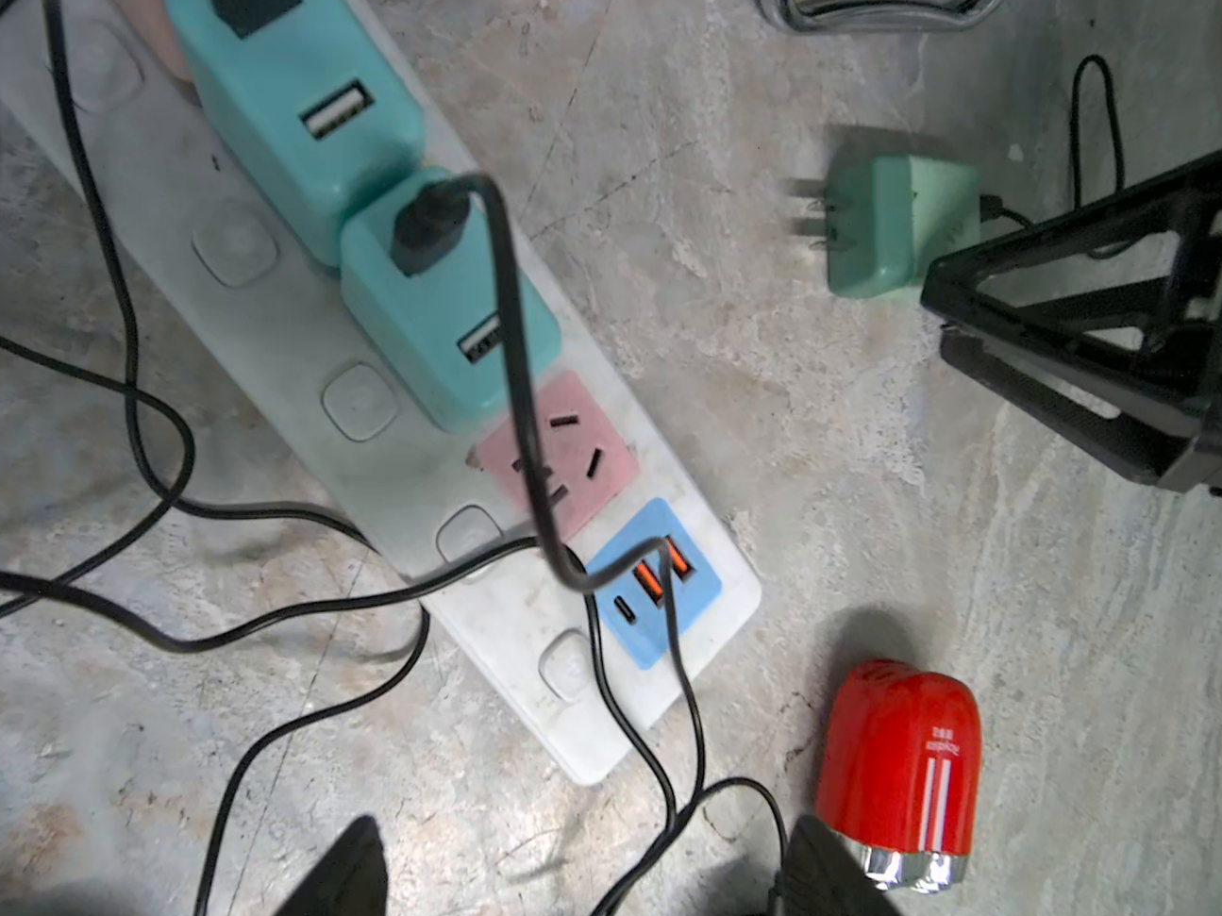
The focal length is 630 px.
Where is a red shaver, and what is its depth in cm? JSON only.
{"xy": [902, 763], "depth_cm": 20.9}
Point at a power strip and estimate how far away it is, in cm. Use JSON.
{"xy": [277, 323], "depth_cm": 14.8}
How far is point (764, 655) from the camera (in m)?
0.226
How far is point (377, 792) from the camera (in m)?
0.185
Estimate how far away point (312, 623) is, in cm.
17.9
